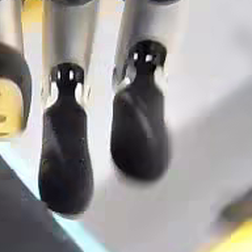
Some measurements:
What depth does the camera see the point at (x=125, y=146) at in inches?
4.7
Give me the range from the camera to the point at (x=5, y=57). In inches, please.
4.5
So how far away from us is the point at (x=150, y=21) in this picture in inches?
4.8
